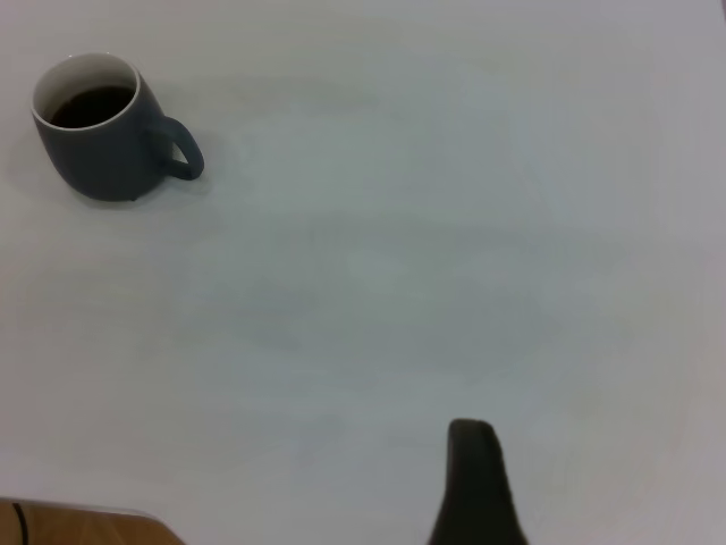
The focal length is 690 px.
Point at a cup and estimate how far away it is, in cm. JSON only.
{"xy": [102, 147], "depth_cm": 51.7}
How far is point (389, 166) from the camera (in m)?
0.595
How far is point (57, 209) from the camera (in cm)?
57.0
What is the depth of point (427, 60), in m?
0.658
